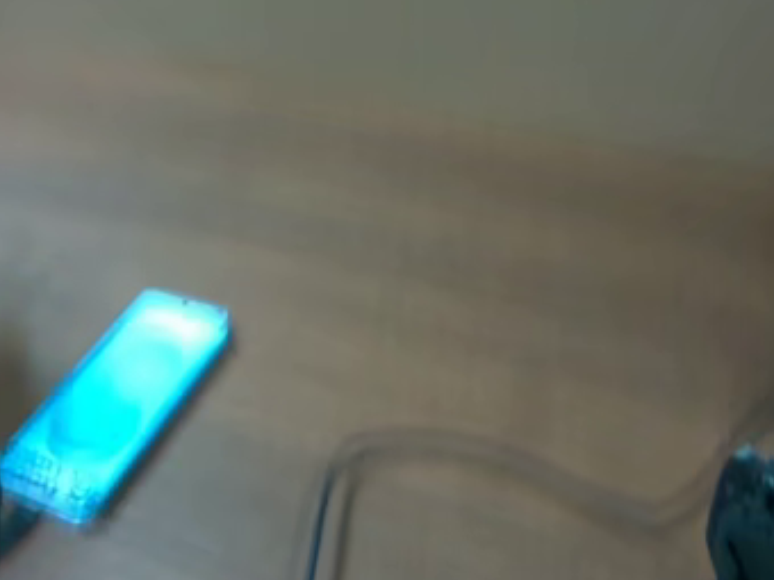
Measured sideways from the fingers, the position of the phone is 149 millimeters to the left.
